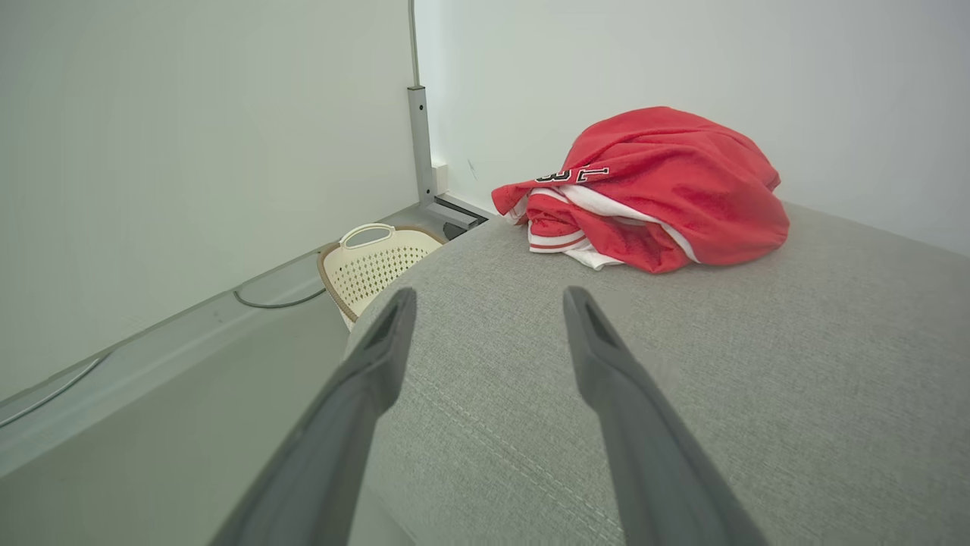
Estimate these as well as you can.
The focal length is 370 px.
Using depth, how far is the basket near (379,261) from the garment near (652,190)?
around 25.7 inches
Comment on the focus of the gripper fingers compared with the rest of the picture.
The gripper fingers in the foreground are blurry, while the things farther away look sharper.
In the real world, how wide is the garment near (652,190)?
around 10.5 inches
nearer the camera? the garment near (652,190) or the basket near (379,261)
the garment
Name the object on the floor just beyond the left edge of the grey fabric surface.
It is a cream-coloured basket with small holes in its side and a brown rim.
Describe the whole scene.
Two dark gripper fingers reach in over a grey fabric-covered surface, where a crumpled red and white garment lies near a white wall. To the left, a cream basket sits on the grey floor, with cables running along the base of a pale panel and a metal post in the corner.
